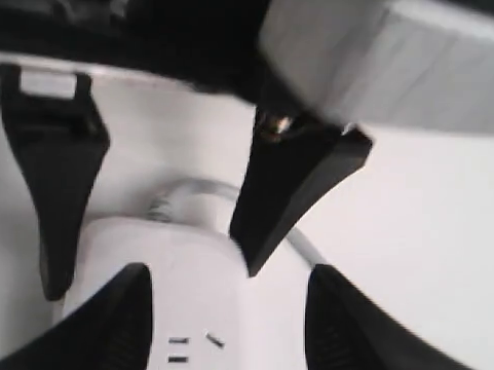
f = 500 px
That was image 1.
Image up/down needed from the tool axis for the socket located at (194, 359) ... Down.
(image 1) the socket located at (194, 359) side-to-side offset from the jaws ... Left: 0.5 inches.
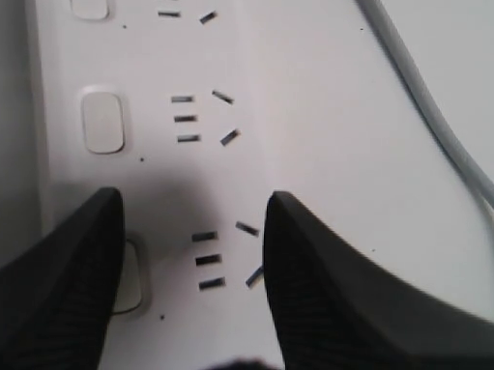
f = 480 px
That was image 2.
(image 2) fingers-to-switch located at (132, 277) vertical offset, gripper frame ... Down: 0.3 inches.
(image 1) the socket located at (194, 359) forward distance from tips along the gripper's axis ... 2.0 inches.
